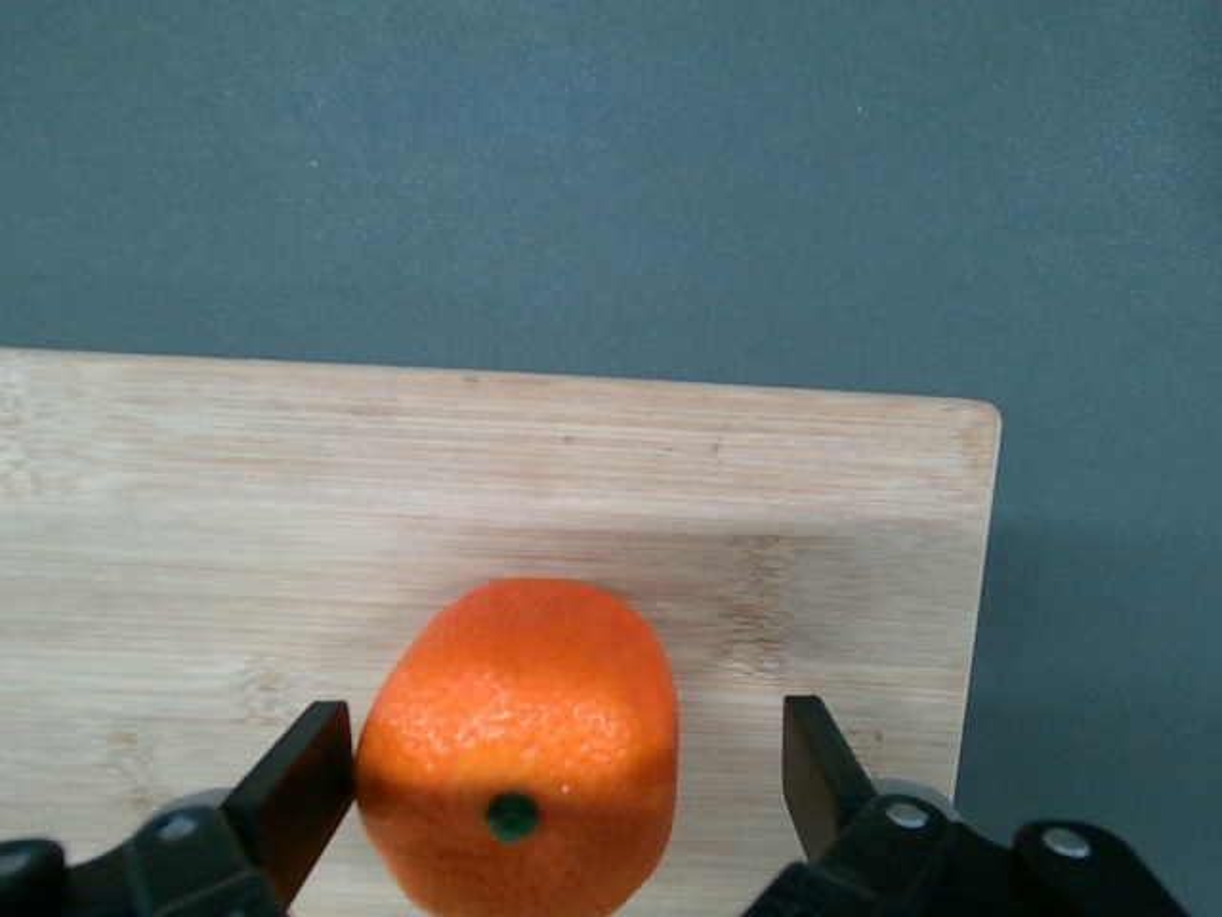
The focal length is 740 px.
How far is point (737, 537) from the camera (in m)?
0.18
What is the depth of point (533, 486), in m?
0.18
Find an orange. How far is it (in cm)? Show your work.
Pixel: (520, 746)
Endpoints: (358, 747), (676, 747)
Apparent size = 676 - 358 = 318 px
Physical size: about 6.1 cm
Depth = focal length * physical size / apparent size = 740 * 6.1 / 318 = 14.2 cm
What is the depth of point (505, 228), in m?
0.18
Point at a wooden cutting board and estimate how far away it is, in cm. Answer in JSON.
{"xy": [235, 535], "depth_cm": 18.3}
